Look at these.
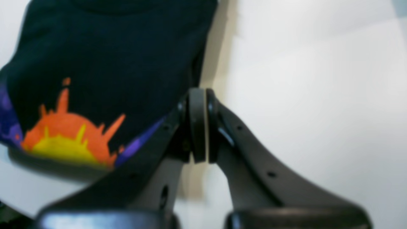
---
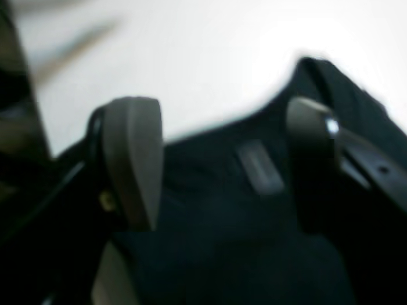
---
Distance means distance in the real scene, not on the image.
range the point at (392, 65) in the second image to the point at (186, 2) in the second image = 0.211 metres
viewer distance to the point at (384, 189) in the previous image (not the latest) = 0.148 metres
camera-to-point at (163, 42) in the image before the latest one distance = 0.186 metres
